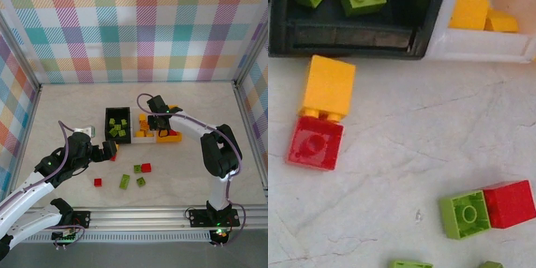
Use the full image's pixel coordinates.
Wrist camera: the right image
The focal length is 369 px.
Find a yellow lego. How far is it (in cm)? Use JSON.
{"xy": [327, 86], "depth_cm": 25.7}
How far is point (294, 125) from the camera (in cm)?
27.0
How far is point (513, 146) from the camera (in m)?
0.359
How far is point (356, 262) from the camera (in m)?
0.262
